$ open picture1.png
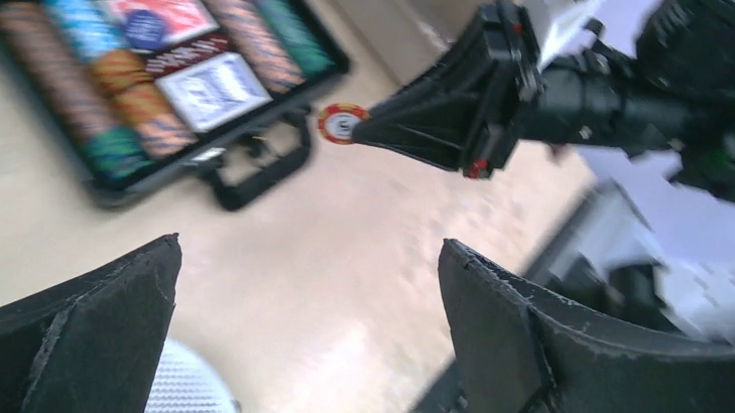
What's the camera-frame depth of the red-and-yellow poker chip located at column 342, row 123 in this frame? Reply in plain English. The red-and-yellow poker chip located at column 342, row 123 sits about 0.313 metres away.
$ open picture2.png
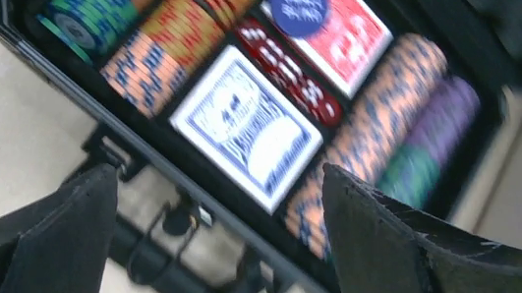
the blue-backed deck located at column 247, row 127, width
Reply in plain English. My estimate is 0.066 metres.
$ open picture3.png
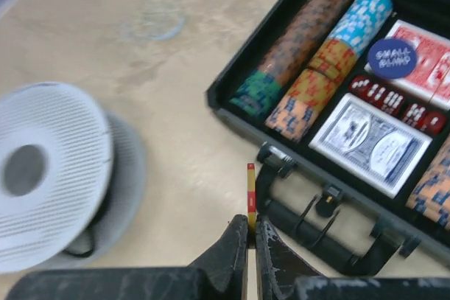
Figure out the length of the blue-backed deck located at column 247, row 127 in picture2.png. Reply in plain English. around 0.094 metres
